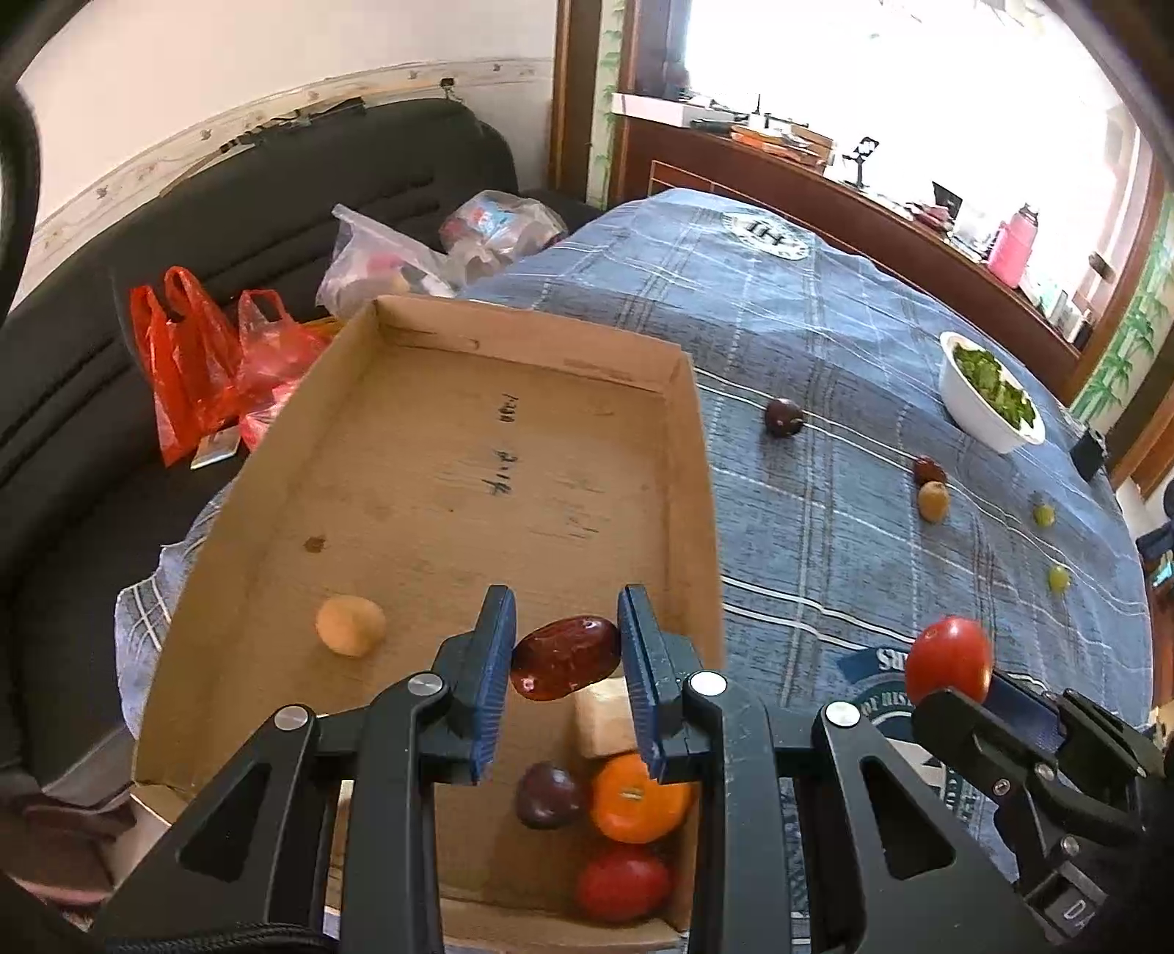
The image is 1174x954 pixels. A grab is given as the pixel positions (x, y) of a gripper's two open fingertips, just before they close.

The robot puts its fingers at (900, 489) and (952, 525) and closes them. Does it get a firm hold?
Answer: Yes

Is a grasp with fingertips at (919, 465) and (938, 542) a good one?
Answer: No

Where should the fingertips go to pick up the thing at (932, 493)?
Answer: [[908, 481], [947, 532]]

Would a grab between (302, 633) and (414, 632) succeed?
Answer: Yes

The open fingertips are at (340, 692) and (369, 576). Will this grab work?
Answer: Yes

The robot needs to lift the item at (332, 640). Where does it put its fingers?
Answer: [[317, 670], [398, 593]]

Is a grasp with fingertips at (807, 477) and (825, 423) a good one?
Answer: No

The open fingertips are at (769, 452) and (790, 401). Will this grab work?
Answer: Yes

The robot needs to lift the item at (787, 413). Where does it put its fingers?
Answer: [[759, 403], [801, 444]]

